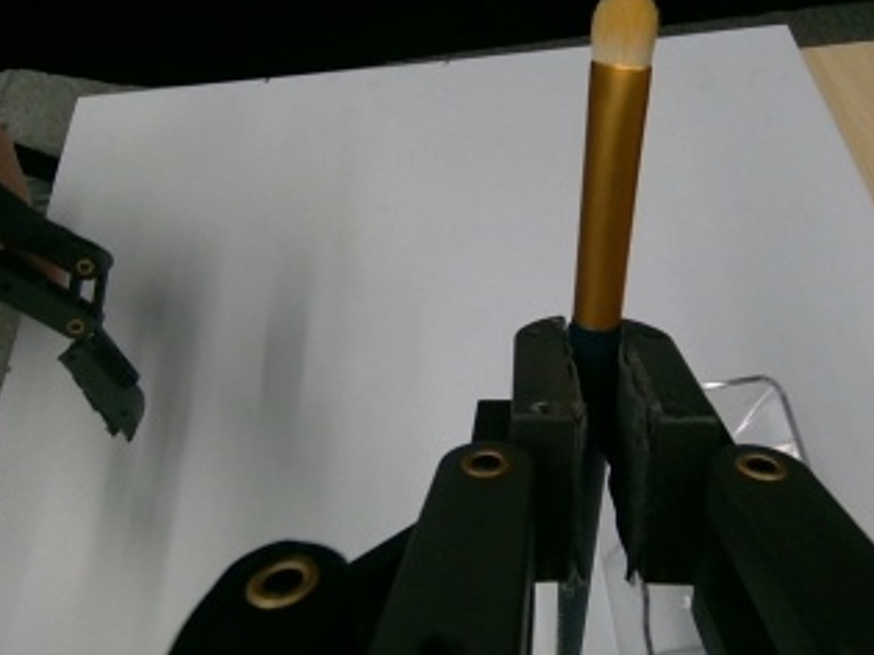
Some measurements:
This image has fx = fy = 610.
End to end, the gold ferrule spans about four centimetres.
